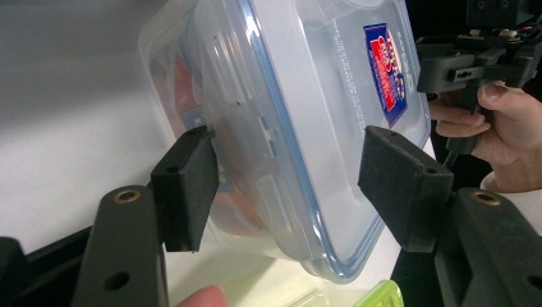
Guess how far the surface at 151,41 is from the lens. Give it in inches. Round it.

5 inches

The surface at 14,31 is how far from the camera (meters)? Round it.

0.09 meters

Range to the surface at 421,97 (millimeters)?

208 millimeters

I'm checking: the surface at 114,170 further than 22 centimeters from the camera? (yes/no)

No

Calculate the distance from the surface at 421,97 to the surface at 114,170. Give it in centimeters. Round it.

21 centimeters

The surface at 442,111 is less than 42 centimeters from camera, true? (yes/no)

Yes

